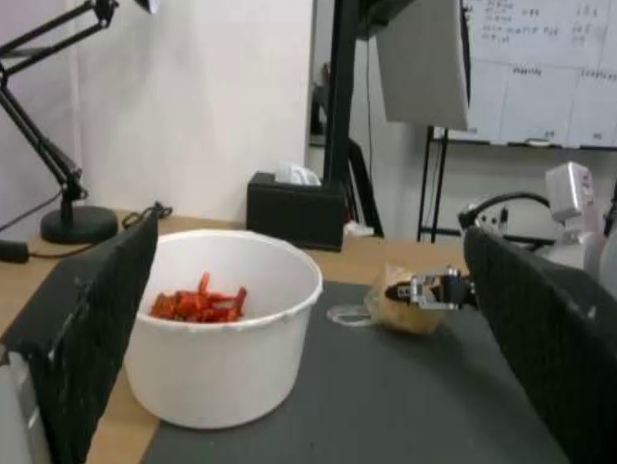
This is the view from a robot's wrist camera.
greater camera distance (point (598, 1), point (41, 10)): point (598, 1)
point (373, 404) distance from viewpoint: 0.43m
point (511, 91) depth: 2.91m
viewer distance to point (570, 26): 2.77m
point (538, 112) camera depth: 2.93m
